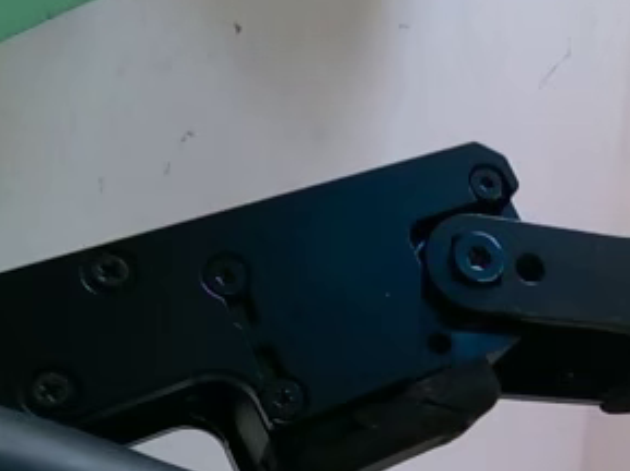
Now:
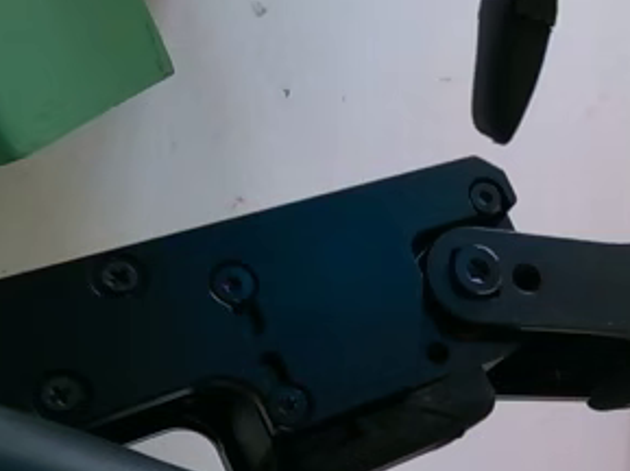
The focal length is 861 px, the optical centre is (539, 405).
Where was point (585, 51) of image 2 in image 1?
[551, 8]
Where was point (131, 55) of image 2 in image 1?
out of view
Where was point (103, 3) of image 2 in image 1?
out of view
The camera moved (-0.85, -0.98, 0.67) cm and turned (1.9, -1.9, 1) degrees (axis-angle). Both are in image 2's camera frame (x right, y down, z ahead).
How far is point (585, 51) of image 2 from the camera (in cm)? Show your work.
Match in image 1: (551, 8)
Lens distortion: small
Without the rotation = (551, 8) rotated by (-1.9, 1.9, -1) degrees = (573, 41)
Shift in x = 573 - 585 = -12 px
Pixels from centre = 573 - 539 = 34 px
Depth = (focal length * move right - pixels from centre * move ahead) / shift = (861 * (-0.85) - 34 * 0.67) / (-12) = (-731.85 - 22.78) / (-12) = -754.63 / (-12) = 62.9 cm
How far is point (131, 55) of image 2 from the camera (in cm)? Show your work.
Match in image 1: out of view, so can't triangulate
Depth: about 15.3 cm
